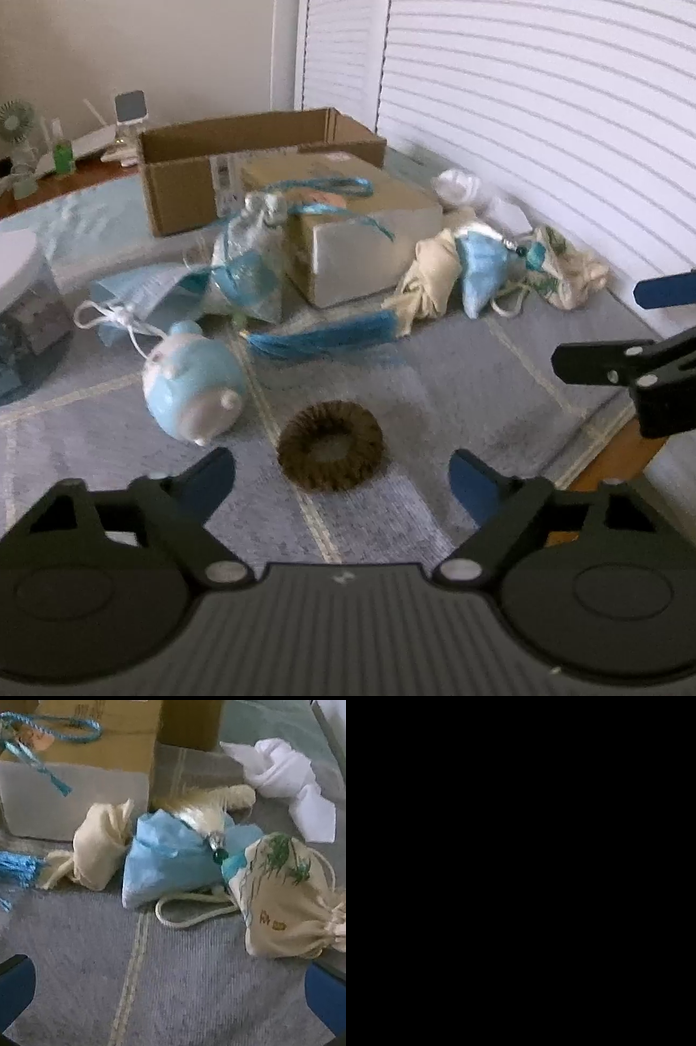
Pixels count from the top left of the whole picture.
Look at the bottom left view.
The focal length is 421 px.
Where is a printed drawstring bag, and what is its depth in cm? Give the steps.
Location: (290, 907)
Endpoints: (300, 957), (301, 841)
Size in pixels = √((301 - 300)² + (957 - 841)²) = 116 px
Physical size ≈ 6.1 cm
Depth = focal length · physical size / size in pixels = 421 · 6.1 / 116 = 22.1 cm
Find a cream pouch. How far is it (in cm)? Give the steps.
Location: (99, 845)
Endpoints: (82, 885), (94, 804)
Size in pixels = √((94 - 82)² + (885 - 804)²) = 82 px
Physical size ≈ 4.7 cm
Depth = focal length · physical size / size in pixels = 421 · 4.7 / 82 = 24.1 cm
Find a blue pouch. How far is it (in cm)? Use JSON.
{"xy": [172, 862], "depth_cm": 21.7}
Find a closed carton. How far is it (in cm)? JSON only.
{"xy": [79, 766], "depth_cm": 23.1}
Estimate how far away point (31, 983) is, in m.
0.124
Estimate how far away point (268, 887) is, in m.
0.208
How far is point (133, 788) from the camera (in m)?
0.240
